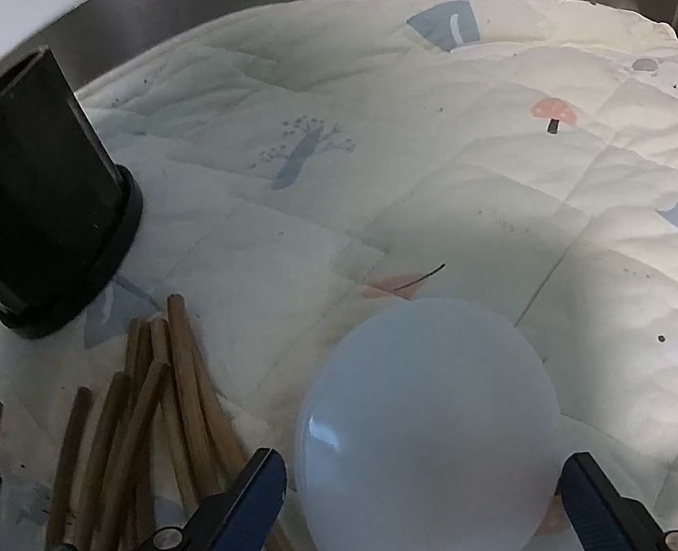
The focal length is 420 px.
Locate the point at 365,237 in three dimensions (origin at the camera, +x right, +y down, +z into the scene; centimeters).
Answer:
(1.0, -1.6, 17.1)

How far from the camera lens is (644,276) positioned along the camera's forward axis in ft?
0.447

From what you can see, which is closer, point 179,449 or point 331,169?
point 179,449

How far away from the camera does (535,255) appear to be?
152 mm

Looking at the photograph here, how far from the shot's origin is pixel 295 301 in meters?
0.160

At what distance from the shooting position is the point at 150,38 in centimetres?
23.8

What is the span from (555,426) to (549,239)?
0.270 feet

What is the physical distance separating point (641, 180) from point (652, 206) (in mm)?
18

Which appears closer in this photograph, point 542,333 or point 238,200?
point 542,333

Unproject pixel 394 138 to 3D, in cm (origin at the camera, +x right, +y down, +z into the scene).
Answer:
(2.6, -7.0, 20.4)

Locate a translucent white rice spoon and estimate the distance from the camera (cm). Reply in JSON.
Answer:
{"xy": [426, 434], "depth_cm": 10.8}

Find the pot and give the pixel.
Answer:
[13,211]

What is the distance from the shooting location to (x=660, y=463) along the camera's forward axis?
0.313ft

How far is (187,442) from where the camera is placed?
131 millimetres

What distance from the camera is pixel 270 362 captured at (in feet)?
0.483

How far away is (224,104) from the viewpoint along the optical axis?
25.5cm

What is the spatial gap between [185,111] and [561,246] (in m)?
0.247

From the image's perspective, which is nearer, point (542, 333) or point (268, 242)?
point (542, 333)

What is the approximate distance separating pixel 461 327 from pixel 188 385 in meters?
0.096
